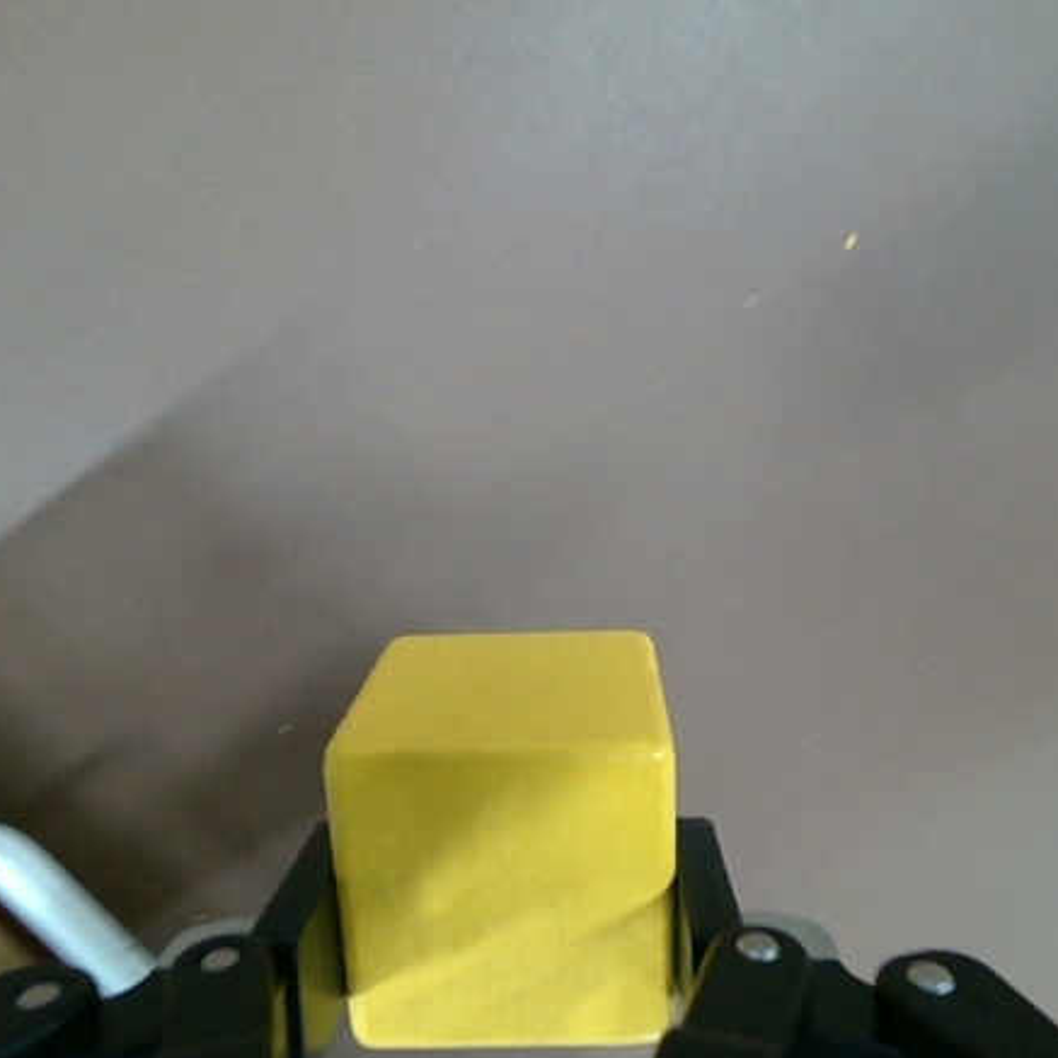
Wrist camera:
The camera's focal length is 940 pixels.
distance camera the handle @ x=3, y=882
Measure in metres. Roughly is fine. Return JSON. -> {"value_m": 0.26}
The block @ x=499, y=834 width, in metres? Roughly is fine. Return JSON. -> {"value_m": 0.05}
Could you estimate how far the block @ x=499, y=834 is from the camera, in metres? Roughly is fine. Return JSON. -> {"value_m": 0.14}
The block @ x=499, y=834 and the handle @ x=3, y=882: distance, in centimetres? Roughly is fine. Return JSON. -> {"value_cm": 20}
